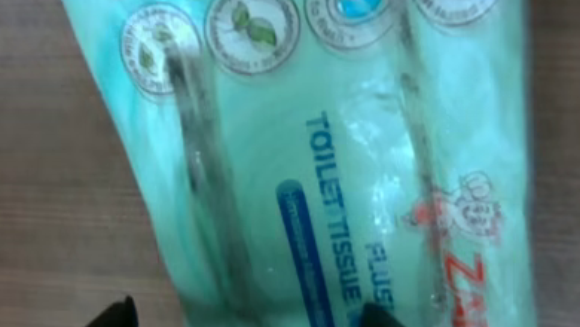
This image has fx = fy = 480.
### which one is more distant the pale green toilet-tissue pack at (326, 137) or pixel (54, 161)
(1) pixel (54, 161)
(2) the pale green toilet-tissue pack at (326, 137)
1

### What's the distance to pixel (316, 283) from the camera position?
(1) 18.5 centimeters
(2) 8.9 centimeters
2

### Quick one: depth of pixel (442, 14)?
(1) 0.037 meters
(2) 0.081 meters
2

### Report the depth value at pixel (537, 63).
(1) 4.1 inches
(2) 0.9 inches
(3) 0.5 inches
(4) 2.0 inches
1

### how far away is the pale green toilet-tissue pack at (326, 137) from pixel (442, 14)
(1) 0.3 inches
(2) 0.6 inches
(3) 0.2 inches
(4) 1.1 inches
4

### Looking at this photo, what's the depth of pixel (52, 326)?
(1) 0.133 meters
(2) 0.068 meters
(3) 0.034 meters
1

